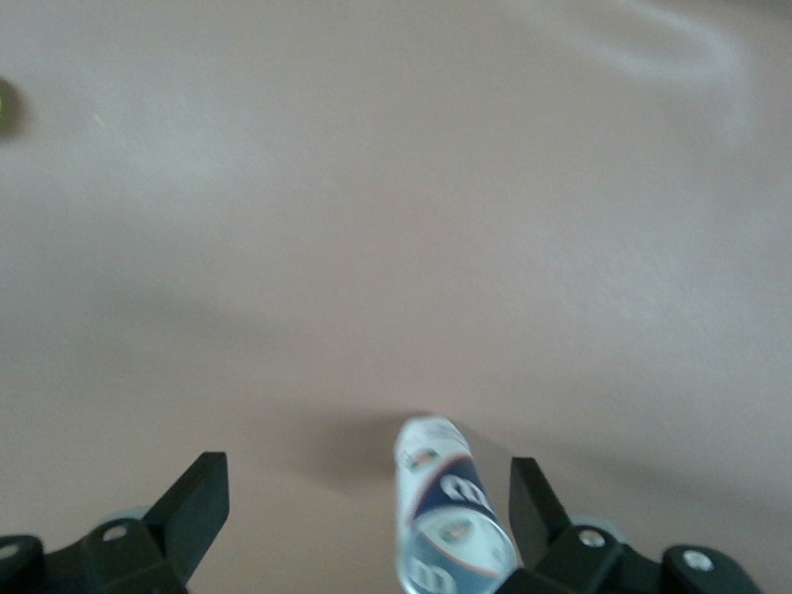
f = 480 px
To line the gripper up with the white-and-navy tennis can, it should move 46mm right and 110mm down.
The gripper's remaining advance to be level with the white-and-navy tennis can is 135mm.
